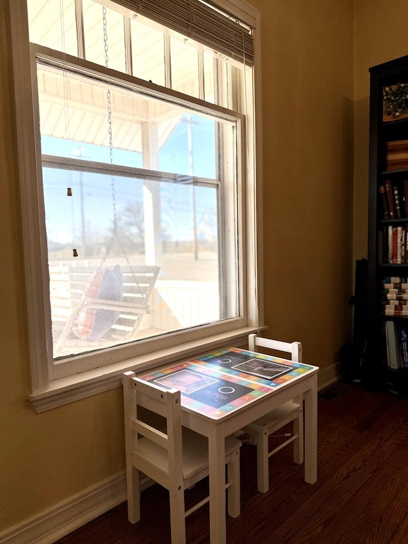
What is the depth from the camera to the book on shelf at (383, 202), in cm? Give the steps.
Edge pixels: (381, 185), (386, 219)
Real span across the view ~ 25.9 cm
Span in pixels = sqrt((386 - 381)**2 + (219 - 185)**2) = 34 px
Focal length ~ 390 px
Depth = focal length * real span / span in pixels = 390 * 25.9 / 34 = 297.1 cm
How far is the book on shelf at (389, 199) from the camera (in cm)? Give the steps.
Edge pixels: (387, 179), (392, 219)
Real span across the view ~ 29.6 cm
Span in pixels = sqrt((392 - 387)**2 + (219 - 179)**2) = 40 px
Depth = focal length * real span / span in pixels = 390 * 29.6 / 40 = 288.6 cm
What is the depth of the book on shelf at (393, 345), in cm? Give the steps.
Edge pixels: (389, 320), (394, 370)
Real span across the view ~ 37.7 cm
Span in pixels = sqrt((394 - 389)**2 + (370 - 320)**2) = 50 px
Depth = focal length * real span / span in pixels = 390 * 37.7 / 50 = 294.1 cm
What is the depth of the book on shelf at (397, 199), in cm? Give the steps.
Edge pixels: (395, 185), (398, 218)
Real span across the view ~ 24.5 cm
Span in pixels = sqrt((398 - 395)**2 + (218 - 185)**2) = 33 px
Depth = focal length * real span / span in pixels = 390 * 24.5 / 33 = 289.5 cm
